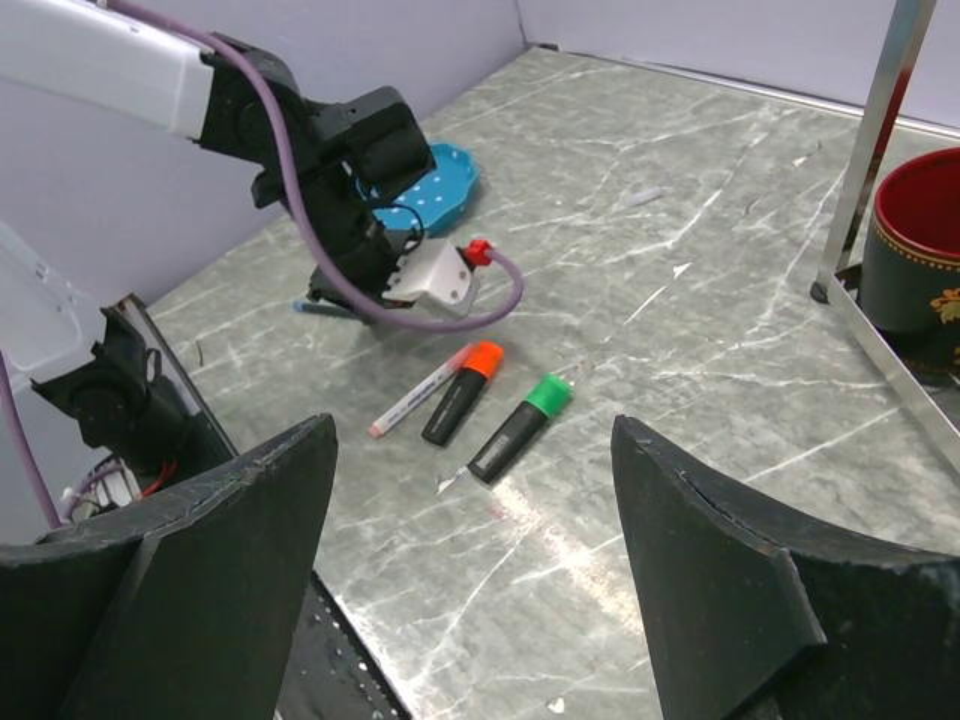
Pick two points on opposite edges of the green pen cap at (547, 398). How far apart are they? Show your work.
Real span ≈ 3.1 cm
Edge pixels: (539, 408), (562, 381)
Span in pixels = √((562 − 539)² + (408 − 381)²) = 35 px
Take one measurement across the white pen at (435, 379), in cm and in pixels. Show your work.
Real span ≈ 12.0 cm
Edge pixels: (371, 434), (472, 349)
Span in pixels = √((472 − 371)² + (434 − 349)²) = 132 px
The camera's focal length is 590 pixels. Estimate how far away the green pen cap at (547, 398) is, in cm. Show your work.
Distance = focal length × real span ÷ span in pixels = 590 × 3.1 ÷ 35 = 52.3 cm
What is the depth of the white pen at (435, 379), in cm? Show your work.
Distance = focal length × real span ÷ span in pixels = 590 × 12.0 ÷ 132 = 53.6 cm
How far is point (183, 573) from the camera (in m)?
0.078
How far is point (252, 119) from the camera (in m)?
0.380
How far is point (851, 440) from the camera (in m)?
0.415
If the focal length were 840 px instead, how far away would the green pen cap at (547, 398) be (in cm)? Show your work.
Distance = focal length × real span ÷ span in pixels = 840 × 3.1 ÷ 35 = 74.4 cm
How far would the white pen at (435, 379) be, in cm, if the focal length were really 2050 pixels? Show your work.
Distance = focal length × real span ÷ span in pixels = 2050 × 12.0 ÷ 132 = 186.4 cm
